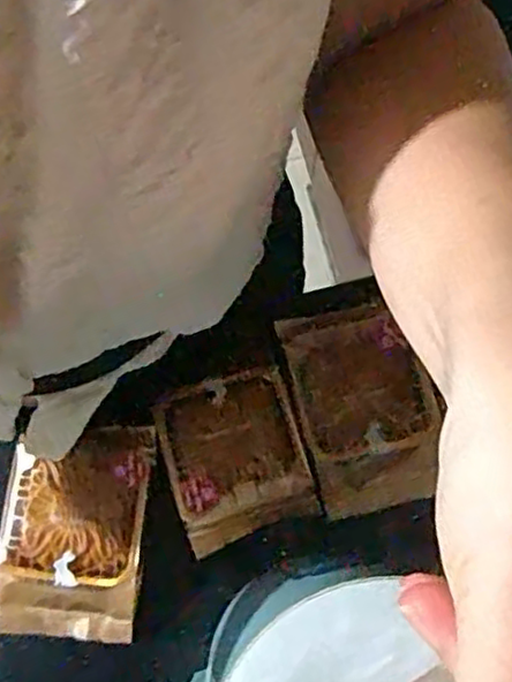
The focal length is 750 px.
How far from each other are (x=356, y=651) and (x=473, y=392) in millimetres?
126

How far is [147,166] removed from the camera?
23.1 cm

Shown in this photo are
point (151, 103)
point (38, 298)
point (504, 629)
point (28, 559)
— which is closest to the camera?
point (504, 629)

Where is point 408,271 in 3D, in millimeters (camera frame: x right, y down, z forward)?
(46, -21, 227)

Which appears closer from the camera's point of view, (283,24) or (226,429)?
(283,24)

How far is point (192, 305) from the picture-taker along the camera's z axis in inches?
13.19

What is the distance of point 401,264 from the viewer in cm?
23.2

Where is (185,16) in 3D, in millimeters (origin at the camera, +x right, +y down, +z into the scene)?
(-20, -89, 210)

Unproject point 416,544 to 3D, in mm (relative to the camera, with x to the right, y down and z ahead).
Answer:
(102, 129, 470)

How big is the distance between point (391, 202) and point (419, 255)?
3.2 cm

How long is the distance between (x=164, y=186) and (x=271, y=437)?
28.2 centimetres

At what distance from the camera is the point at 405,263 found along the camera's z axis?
23.0cm

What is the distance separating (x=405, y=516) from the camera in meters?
0.477

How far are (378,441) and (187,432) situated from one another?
127 millimetres

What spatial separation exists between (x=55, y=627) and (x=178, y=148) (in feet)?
1.179

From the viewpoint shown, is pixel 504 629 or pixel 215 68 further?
pixel 215 68

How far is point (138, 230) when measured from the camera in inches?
9.66

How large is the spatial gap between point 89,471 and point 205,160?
296 mm

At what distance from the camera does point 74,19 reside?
0.191 meters

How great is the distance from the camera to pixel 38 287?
0.254 meters

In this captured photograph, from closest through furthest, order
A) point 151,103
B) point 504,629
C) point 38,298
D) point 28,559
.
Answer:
point 504,629, point 151,103, point 38,298, point 28,559

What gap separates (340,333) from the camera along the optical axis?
510 millimetres
